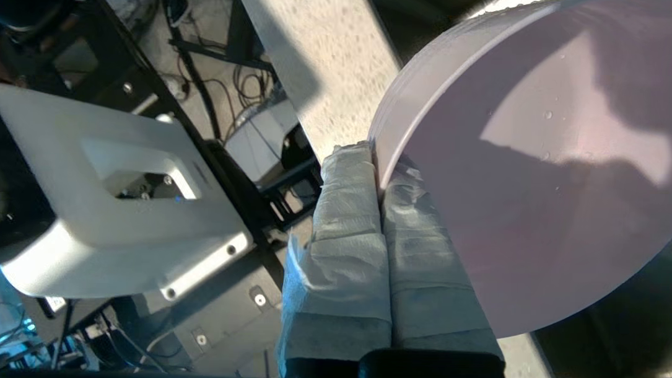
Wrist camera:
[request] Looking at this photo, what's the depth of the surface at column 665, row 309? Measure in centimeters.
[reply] 42.8 centimeters.
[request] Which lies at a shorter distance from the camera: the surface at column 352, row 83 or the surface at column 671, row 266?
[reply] The surface at column 352, row 83.
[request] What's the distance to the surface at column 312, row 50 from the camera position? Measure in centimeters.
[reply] 33.7 centimeters.
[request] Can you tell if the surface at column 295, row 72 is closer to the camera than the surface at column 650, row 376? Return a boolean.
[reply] True
